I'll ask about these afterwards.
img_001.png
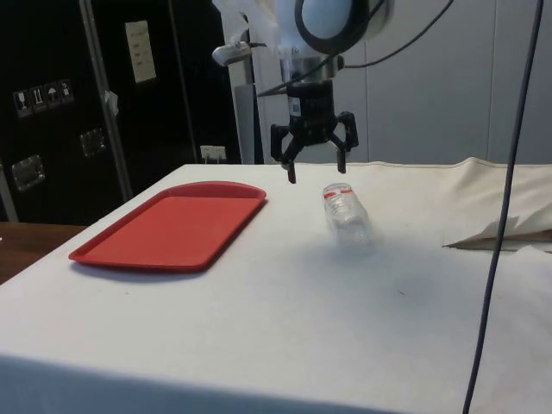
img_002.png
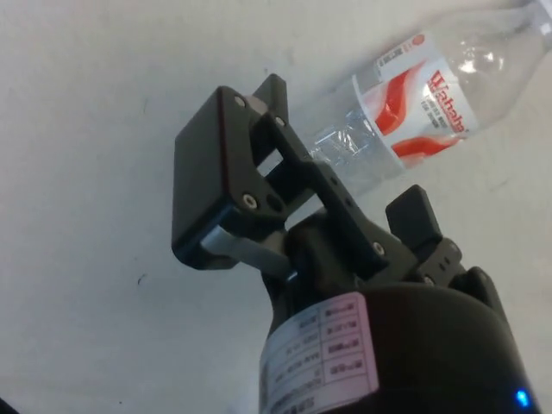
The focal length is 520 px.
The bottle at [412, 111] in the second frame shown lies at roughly 28.2 centimeters from the camera.
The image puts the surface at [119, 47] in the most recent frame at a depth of 31.7 centimeters.
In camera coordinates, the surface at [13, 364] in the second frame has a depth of 53.7 centimeters.
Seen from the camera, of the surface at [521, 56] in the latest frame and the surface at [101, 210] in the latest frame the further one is the surface at [101, 210] in the latest frame.
